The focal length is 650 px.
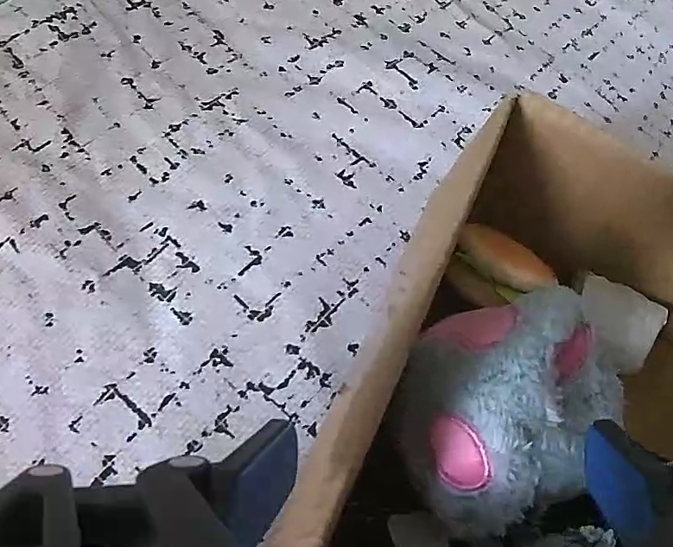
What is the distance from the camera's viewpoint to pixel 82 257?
26.0cm

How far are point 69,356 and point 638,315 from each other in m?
0.238

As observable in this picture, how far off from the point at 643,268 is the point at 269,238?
6.73 inches

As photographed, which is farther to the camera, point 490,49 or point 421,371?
point 490,49

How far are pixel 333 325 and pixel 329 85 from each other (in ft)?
0.471

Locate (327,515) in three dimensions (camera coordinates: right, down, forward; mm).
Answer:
(-3, 59, 151)

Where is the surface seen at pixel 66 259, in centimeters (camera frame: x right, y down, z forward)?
(-11.6, -0.6, 25.7)

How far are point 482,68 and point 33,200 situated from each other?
0.278m

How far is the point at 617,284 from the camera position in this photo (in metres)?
0.271

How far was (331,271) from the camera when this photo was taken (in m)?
0.289

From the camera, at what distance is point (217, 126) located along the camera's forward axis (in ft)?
1.024

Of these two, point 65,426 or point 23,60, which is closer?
point 65,426

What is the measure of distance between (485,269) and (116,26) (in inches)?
9.22

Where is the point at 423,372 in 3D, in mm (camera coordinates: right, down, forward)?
(28, 32, 206)

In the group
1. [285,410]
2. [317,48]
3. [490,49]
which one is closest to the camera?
[285,410]

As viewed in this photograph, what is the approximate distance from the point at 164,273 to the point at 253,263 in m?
0.039

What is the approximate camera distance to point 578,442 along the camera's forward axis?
0.195 metres

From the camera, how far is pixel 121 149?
0.955ft

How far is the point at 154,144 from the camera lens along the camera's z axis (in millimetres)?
297

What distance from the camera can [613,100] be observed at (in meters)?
0.419

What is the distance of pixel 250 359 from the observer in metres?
0.259

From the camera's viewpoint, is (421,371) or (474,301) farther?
(474,301)

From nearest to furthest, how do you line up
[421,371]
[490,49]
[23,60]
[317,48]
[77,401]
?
[421,371], [77,401], [23,60], [317,48], [490,49]
